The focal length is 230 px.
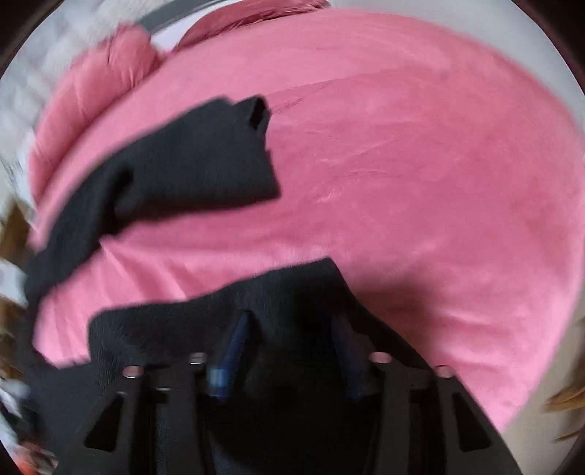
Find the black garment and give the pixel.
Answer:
[293,292]

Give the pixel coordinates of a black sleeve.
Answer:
[197, 161]

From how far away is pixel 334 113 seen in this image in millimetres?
144

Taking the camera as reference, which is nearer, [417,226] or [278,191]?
[417,226]

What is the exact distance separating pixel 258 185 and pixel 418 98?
158 mm

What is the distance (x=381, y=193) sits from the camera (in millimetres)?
112

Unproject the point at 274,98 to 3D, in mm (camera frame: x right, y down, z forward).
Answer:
(-13, -147, 174)

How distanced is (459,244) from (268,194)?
113mm

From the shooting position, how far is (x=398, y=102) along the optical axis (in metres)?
0.136

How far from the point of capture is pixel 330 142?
0.134 meters

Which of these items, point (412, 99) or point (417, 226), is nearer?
point (417, 226)

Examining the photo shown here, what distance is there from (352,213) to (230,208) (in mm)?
75

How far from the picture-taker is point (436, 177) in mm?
106

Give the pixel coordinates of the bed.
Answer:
(421, 164)

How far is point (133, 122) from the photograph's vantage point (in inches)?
11.74

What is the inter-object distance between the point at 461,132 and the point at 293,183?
137 mm

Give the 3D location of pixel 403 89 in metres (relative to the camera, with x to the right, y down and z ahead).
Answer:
(0.104, -0.149, 0.141)

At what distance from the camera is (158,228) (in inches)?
5.93

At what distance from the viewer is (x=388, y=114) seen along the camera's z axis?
13.2 centimetres

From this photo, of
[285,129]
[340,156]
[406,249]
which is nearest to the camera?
[406,249]
